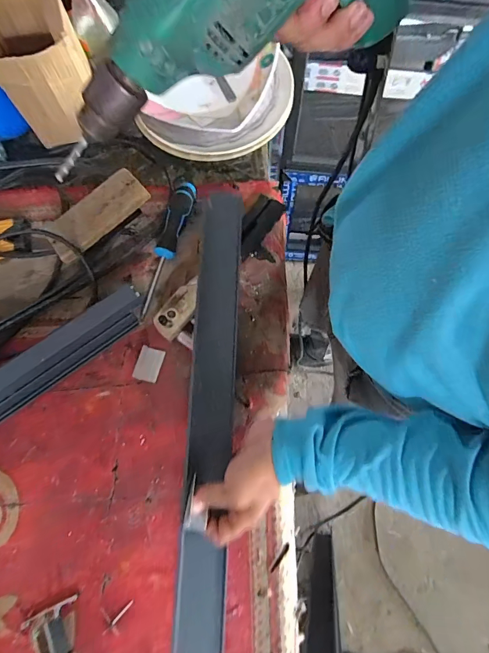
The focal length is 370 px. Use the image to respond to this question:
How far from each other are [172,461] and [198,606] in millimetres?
143

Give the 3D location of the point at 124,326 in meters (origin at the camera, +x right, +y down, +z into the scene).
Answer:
(-0.159, -0.002, 0.502)

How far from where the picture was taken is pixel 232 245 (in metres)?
0.510

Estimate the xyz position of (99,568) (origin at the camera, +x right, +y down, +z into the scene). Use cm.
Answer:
(-15.9, 26.6, 43.2)

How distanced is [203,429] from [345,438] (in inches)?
6.28

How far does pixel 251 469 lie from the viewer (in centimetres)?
35.6

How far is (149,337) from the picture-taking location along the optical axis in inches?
19.64

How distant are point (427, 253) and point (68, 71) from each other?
0.499 metres

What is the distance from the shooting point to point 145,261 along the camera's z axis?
0.529 metres

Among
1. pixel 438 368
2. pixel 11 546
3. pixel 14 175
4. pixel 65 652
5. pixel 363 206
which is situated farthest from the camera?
pixel 14 175

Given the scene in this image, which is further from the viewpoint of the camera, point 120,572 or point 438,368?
point 120,572

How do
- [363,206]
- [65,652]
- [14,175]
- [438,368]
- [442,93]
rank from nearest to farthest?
[442,93] < [438,368] < [363,206] < [65,652] < [14,175]

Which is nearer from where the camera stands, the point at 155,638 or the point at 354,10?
the point at 354,10

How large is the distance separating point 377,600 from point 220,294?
1123 mm

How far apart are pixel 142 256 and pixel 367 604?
1195 mm

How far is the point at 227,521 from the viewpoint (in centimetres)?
38.0

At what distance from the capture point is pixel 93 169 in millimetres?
573

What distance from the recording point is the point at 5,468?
1.528ft

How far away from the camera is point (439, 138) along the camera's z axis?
203 mm

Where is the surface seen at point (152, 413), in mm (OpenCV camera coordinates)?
(-113, 107, 475)

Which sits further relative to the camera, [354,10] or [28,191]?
[28,191]

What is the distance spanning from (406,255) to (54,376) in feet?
1.450

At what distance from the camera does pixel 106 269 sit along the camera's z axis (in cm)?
51.5
